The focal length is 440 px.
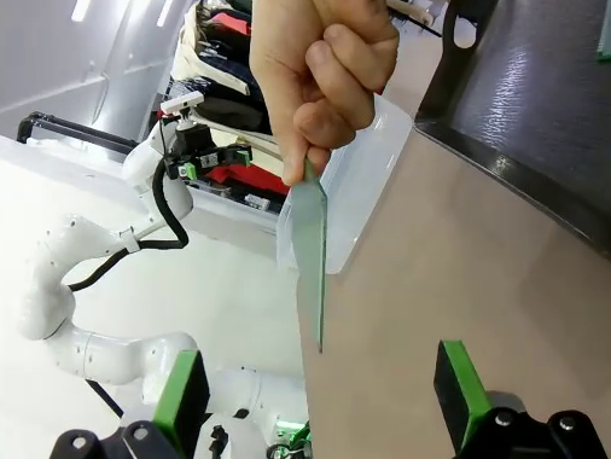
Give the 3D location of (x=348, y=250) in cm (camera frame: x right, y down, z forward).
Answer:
(6.9, 3.4, 69.9)

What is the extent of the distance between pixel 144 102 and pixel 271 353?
169.63 inches

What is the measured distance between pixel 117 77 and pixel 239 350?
10.966 ft

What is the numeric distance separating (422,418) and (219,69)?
1.60 metres

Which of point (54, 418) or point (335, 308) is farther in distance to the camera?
point (54, 418)

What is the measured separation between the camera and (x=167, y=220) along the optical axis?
761 mm

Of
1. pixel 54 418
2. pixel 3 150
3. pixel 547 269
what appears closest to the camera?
pixel 547 269

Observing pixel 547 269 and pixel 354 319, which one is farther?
pixel 354 319

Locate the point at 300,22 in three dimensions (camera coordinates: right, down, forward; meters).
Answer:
(-0.003, -0.115, 0.224)

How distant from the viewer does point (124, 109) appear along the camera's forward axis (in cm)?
463.0

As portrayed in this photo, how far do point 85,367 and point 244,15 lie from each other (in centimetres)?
140.9

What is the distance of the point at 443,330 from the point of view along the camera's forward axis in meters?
0.39

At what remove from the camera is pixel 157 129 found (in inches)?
30.19

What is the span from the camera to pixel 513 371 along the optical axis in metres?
0.28

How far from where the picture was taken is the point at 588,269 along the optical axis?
24.8cm

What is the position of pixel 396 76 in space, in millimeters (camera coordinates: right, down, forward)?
(175, -295, 795)

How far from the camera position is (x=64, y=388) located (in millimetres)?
2273

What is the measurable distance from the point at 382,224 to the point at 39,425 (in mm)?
3027

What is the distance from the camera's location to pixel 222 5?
5.402 feet

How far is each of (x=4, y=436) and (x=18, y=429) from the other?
13.1 centimetres

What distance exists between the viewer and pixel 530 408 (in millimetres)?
252

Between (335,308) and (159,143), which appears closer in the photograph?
(335,308)

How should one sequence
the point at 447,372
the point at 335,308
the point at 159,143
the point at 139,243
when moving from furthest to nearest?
the point at 139,243
the point at 159,143
the point at 335,308
the point at 447,372
